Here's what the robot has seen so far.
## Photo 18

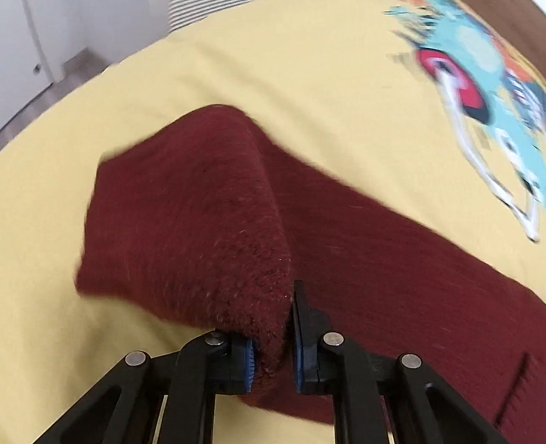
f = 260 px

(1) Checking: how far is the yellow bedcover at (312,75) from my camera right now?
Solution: The camera is 26.6cm from the yellow bedcover at (312,75).
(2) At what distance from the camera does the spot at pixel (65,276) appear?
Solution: 14.6cm.
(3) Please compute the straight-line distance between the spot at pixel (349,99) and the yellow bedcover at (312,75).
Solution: I'd say 5.2cm.
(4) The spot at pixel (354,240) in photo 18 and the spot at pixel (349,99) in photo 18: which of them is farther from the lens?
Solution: My answer is the spot at pixel (349,99) in photo 18.
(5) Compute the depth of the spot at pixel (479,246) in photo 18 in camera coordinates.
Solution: Looks like 22.4cm.
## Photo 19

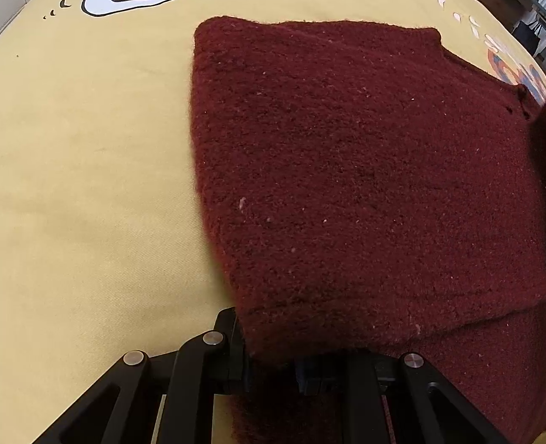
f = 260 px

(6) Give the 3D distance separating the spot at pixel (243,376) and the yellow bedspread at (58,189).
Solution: Around 12.2cm, point to point.
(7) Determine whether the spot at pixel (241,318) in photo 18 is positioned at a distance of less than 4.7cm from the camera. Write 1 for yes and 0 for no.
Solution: 0
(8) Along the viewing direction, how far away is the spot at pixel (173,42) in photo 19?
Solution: 13.0cm from the camera.
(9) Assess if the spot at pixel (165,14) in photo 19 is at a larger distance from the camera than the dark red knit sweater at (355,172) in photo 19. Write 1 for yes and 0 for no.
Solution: 1
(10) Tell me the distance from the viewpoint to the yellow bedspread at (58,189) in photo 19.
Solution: 9.9cm, roughly.
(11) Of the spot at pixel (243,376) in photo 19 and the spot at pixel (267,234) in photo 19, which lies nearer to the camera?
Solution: The spot at pixel (243,376) in photo 19 is nearer.
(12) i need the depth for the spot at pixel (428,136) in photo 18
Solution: Its depth is about 26.7cm.
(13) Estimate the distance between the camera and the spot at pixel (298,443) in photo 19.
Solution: 7.0cm, roughly.
